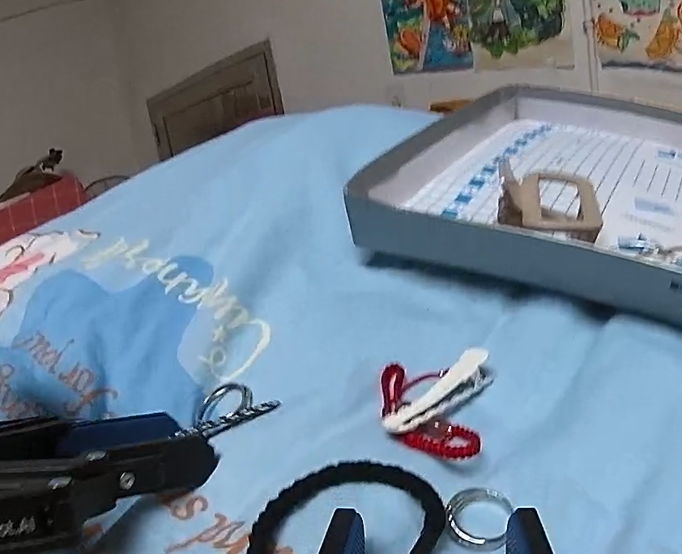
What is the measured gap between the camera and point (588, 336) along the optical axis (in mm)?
192

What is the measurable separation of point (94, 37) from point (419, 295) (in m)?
2.626

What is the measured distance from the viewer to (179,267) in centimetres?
30.2

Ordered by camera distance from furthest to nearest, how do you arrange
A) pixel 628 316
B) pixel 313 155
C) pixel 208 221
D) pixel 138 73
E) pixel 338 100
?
pixel 138 73 > pixel 338 100 > pixel 313 155 > pixel 208 221 > pixel 628 316

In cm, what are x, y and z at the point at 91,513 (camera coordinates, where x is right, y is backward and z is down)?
(-7.9, -12.6, 6.5)

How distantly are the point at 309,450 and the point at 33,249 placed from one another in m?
0.377

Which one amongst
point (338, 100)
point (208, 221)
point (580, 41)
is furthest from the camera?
point (338, 100)

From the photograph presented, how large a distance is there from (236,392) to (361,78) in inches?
51.69

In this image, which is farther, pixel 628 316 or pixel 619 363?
pixel 628 316

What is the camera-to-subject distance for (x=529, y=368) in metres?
0.186

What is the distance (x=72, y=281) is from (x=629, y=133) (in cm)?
42.5

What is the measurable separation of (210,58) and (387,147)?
167.6cm

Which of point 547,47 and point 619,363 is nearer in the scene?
point 619,363

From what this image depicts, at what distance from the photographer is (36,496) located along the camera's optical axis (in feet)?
0.368

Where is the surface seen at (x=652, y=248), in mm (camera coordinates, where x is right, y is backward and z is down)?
(156, -221, -22)

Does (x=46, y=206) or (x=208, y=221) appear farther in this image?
(x=46, y=206)

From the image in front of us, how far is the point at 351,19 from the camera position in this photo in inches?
51.32

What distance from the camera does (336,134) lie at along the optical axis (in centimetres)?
39.0

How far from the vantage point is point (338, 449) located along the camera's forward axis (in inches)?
6.51

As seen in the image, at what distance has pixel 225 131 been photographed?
1.870m

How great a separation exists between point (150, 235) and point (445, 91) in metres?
1.057

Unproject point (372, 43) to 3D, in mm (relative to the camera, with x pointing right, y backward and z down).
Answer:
(61, -1293, -661)

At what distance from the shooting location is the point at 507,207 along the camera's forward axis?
22.4 centimetres
